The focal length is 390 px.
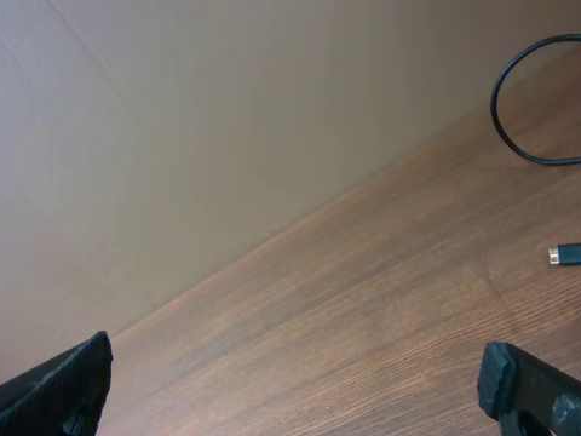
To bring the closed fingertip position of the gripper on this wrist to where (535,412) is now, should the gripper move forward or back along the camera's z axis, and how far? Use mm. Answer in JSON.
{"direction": "back", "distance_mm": 19}

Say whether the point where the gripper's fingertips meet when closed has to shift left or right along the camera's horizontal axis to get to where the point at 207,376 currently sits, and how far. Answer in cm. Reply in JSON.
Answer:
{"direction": "left", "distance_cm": 10.0}

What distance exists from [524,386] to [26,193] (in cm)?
73.3

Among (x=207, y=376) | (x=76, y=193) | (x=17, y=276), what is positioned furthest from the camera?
(x=17, y=276)

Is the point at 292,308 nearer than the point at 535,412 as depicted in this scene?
No

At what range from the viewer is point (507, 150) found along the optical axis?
442 millimetres

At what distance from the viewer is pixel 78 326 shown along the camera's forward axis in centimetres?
75.8

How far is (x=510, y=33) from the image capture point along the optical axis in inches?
20.59

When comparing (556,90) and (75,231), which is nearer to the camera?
(556,90)

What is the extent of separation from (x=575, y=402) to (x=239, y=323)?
18.68 inches

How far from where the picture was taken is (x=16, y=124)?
1.923ft

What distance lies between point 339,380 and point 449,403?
0.330 ft

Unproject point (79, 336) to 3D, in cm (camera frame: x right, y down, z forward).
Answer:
(-41.0, 22.9, 76.8)

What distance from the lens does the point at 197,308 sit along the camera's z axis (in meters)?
0.63

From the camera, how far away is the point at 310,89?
1.839ft

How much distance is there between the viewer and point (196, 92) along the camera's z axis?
1.853ft

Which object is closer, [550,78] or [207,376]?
[207,376]

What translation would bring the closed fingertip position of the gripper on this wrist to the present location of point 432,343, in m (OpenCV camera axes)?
(0.110, 0.064, 0.211)

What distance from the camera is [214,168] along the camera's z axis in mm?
615

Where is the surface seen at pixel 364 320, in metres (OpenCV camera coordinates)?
(0.071, 0.098, 0.374)

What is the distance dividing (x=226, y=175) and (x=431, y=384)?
438mm

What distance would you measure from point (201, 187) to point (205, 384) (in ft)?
0.99

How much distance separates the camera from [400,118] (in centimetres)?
57.8

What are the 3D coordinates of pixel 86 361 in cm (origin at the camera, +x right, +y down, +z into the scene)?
(-4.4, 3.1, 8.5)

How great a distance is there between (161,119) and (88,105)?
0.10 metres

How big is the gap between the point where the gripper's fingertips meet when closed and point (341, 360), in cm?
27.7

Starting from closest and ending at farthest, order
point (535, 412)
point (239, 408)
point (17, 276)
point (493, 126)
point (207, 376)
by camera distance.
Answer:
1. point (535, 412)
2. point (239, 408)
3. point (207, 376)
4. point (493, 126)
5. point (17, 276)
